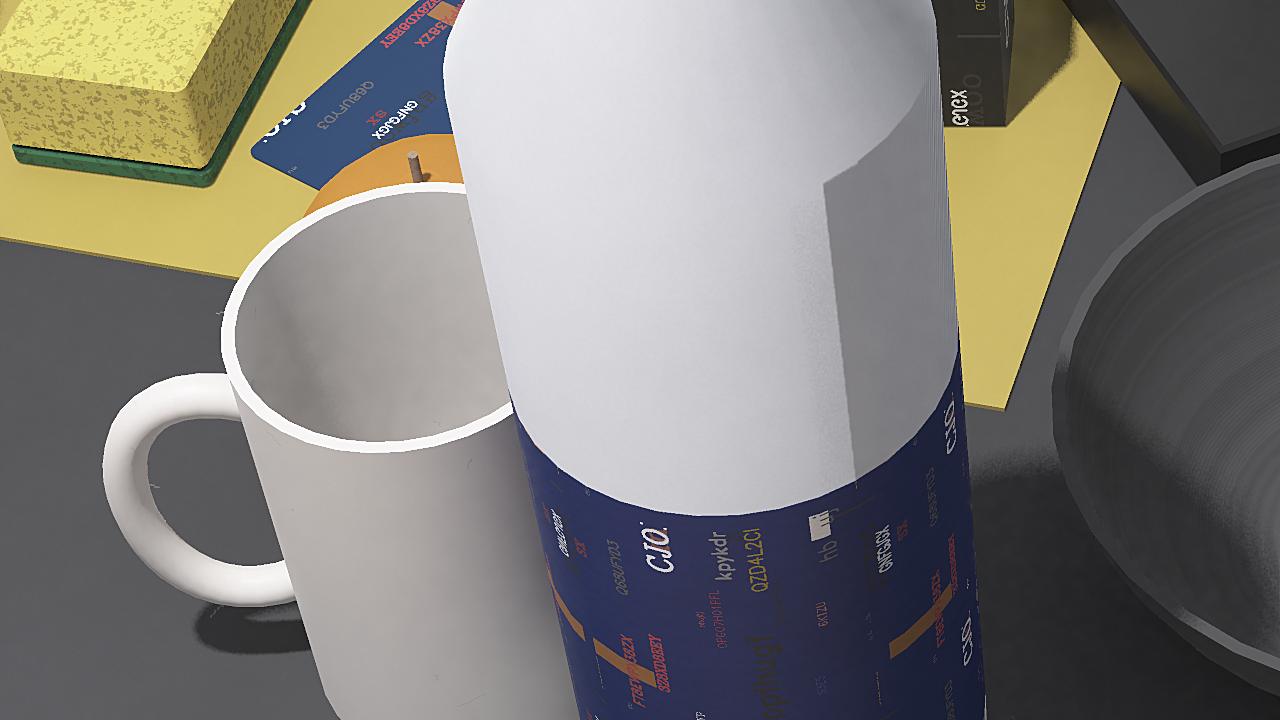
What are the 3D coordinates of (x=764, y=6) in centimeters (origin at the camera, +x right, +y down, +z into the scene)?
(2.1, -5.9, 56.5)

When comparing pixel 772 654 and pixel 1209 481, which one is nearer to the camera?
pixel 772 654

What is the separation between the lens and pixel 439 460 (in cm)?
71.2

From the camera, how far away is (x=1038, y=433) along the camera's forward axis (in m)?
0.840

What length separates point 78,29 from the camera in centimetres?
92.8

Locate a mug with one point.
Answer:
(372, 521)

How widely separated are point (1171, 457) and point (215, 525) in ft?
0.779

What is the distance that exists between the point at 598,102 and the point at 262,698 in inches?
11.19

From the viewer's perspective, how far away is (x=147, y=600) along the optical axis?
2.749 feet

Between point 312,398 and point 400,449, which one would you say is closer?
point 400,449

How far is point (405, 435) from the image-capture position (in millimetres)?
817

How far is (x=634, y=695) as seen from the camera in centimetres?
68.4

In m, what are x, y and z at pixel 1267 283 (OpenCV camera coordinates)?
(0.153, -0.019, 0.828)

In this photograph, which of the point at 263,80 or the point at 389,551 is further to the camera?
the point at 263,80

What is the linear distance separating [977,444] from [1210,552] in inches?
2.77

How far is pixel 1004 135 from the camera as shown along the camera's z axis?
0.912 meters

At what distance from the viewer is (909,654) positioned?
0.678m

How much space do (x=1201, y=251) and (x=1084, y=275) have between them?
59mm
